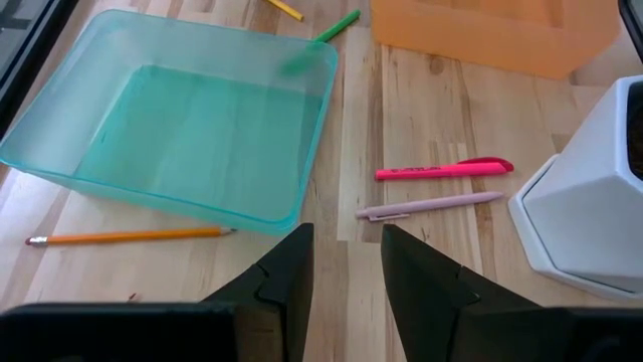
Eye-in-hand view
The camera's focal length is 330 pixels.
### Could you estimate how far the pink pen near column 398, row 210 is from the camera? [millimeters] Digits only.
310

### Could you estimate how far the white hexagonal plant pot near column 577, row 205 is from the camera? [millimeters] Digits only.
219

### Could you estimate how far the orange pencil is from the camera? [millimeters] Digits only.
300

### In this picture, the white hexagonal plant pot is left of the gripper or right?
right

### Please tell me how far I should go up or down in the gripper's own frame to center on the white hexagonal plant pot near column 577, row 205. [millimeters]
down: 33

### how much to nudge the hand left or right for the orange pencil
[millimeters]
left: 211

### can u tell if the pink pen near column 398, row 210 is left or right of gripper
right

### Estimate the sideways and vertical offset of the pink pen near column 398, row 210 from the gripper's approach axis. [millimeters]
right: 60, down: 74

